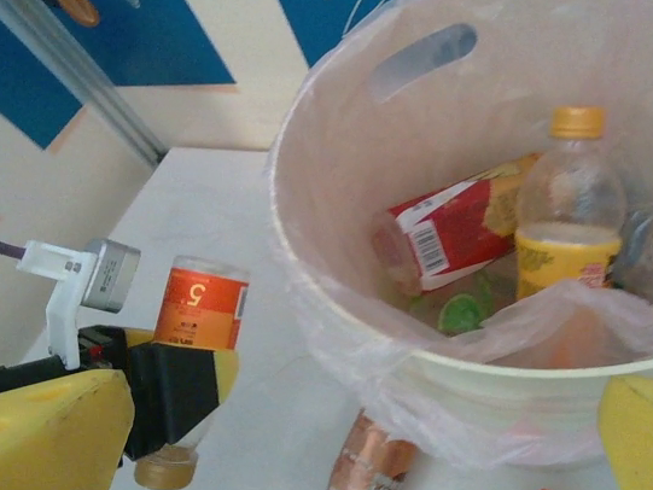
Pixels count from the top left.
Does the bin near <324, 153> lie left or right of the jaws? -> Confirmed: left.
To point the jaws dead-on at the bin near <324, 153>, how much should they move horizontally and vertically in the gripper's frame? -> It's 2.5 centimeters left and 2.3 centimeters down in the gripper's frame.
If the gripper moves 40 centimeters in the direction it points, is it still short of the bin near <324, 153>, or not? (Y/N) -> N
